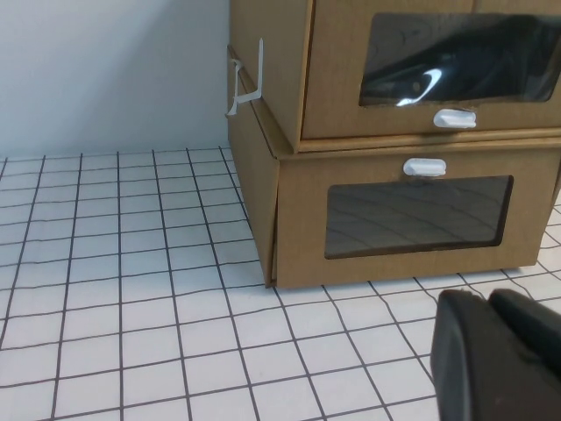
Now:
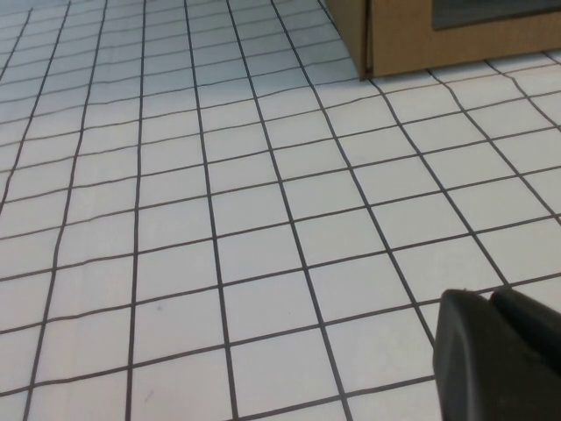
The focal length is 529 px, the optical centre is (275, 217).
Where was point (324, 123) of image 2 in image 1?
[232, 332]
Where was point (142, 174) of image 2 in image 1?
[60, 377]
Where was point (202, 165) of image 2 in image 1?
[117, 370]
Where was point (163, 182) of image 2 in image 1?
[79, 389]
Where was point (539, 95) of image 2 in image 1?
[405, 321]
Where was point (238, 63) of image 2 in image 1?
[162, 254]
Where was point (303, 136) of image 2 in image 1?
[212, 345]
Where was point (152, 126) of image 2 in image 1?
[74, 320]
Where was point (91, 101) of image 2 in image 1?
[18, 284]
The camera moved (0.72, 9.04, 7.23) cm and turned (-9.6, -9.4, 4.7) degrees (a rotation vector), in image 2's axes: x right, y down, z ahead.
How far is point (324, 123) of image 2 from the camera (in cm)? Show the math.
Match in image 1: (232, 332)
Lens distortion: small
Corrected for the turn = (232, 332) rotated by (9.6, 9.4, -4.7) degrees = (325, 241)
Parallax in y = 241 - 123 = 118 px
Pixels from centre = 241 - 217 = 24 px
Depth = (focal length × move down - pixels from centre × move ahead) / parallax = (529 × 9.04 - 24 × 7.23) / 118 = (4782.16 - 173.52) / 118 = 4608.64 / 118 = 39.1 cm
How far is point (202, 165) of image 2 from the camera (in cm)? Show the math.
Match in image 1: (117, 370)
Lens distortion: small
Corrected for the turn = (117, 370) rotated by (9.6, 9.4, -4.7) degrees = (220, 282)
Parallax in y = 282 - 165 = 117 px
Pixels from centre = 282 - 217 = 65 px
Depth = (focal length × move down - pixels from centre × move ahead) / parallax = (529 × 9.04 - 65 × 7.23) / 117 = (4782.16 - 469.95) / 117 = 4312.21 / 117 = 36.9 cm
